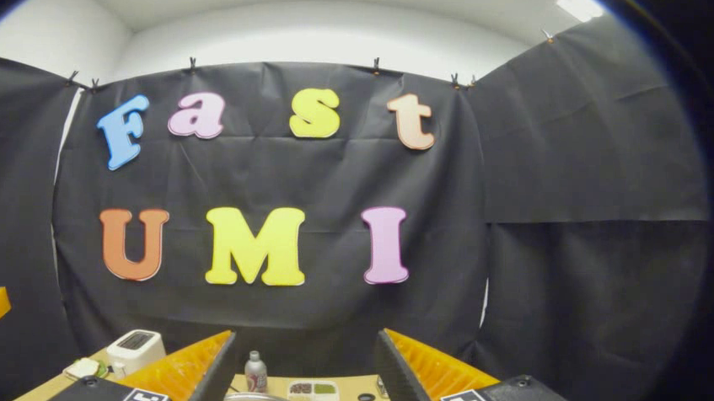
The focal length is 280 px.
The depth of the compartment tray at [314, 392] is 599 mm.
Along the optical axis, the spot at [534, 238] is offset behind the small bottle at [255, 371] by 185 mm.
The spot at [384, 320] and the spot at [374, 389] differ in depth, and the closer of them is the spot at [374, 389].
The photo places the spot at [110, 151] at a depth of 784 mm.
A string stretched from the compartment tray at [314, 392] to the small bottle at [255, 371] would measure 202 mm.
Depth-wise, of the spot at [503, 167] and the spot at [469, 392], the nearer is the spot at [469, 392].
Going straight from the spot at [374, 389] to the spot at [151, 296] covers 879 mm.
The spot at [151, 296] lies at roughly 721 mm from the camera.
